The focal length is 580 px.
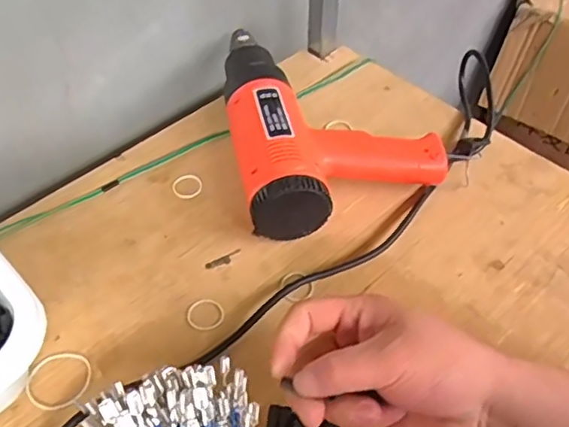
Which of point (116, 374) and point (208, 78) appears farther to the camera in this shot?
point (208, 78)

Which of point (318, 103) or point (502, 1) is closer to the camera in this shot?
point (318, 103)

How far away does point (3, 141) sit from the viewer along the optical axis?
57.4 centimetres

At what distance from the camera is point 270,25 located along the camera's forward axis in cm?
77.6

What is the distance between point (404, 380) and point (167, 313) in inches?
8.80

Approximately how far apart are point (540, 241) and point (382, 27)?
542 mm

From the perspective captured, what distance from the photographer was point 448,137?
61.9cm

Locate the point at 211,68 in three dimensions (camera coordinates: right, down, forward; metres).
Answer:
(-0.090, -0.178, 0.719)

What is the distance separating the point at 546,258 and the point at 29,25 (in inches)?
20.15

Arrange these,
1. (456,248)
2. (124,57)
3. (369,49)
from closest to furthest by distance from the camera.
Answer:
(456,248), (124,57), (369,49)

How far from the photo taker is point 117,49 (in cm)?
60.3

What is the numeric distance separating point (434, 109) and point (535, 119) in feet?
2.467

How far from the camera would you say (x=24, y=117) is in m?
0.579

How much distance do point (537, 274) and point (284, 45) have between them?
48.1 cm

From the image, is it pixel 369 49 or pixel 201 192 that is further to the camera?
pixel 369 49

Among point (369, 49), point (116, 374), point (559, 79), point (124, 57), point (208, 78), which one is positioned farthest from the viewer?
point (559, 79)

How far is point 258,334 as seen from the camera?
461 millimetres

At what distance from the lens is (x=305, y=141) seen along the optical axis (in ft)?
1.716

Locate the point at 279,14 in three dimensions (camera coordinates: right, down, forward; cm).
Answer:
(-0.6, -26.7, 78.4)

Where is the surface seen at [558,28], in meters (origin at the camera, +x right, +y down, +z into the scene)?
(0.562, -0.379, 1.197)

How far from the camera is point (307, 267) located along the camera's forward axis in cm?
51.3

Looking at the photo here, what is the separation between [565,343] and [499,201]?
154mm

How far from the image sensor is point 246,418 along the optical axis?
33.9 cm
